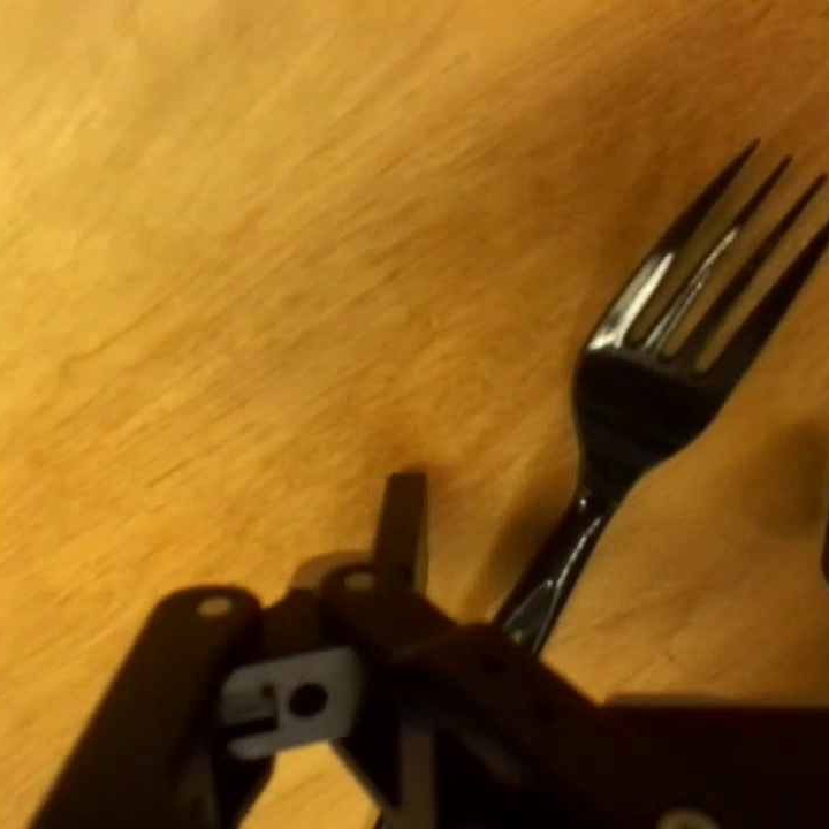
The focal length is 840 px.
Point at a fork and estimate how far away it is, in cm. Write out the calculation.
Pixel: (647, 395)
Endpoints: (585, 346), (704, 430)
Apparent size = sqrt((704 - 585)**2 + (430 - 346)**2) = 146 px
Actual size ~ 2.7 cm
Distance = focal length * actual size / apparent size = 840 * 2.7 / 146 = 15.5 cm
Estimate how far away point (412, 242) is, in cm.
15.1
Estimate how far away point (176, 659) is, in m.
0.100
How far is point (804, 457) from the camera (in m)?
0.165
